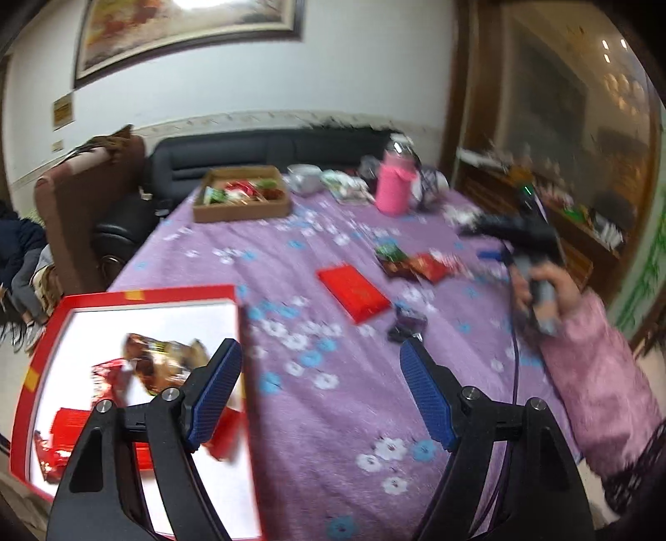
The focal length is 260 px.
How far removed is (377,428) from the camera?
18.5cm

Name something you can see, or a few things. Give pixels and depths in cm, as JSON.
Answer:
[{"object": "flat red packet", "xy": [354, 294], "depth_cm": 31.5}, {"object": "purple flowered tablecloth", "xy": [333, 417], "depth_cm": 19.3}, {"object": "red-rimmed white box", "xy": [137, 296], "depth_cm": 25.0}, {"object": "black sofa", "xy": [271, 146], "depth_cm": 141.0}]

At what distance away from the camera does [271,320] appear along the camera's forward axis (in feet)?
0.935

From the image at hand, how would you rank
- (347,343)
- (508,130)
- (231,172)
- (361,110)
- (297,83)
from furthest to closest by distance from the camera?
1. (361,110)
2. (297,83)
3. (508,130)
4. (231,172)
5. (347,343)

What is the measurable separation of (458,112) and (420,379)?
6.404ft

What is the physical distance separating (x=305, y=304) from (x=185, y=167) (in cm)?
149.5

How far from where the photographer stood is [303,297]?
32.2 centimetres

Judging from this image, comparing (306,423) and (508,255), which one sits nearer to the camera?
(306,423)

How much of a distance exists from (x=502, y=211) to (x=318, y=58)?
151.2 centimetres

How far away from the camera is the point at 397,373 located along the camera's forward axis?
235 millimetres

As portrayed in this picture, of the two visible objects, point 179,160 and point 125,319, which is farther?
point 179,160

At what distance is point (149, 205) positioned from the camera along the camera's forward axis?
1.182m

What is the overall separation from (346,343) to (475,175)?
4.864ft

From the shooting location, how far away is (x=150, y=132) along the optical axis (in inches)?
53.19

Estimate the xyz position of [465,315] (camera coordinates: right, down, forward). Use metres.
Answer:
(0.200, 0.058, 0.310)

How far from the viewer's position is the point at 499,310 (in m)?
0.319

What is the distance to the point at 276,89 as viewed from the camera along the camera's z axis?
4.577ft

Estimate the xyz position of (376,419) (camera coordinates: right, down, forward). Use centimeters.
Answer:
(4.9, 12.6, 19.2)
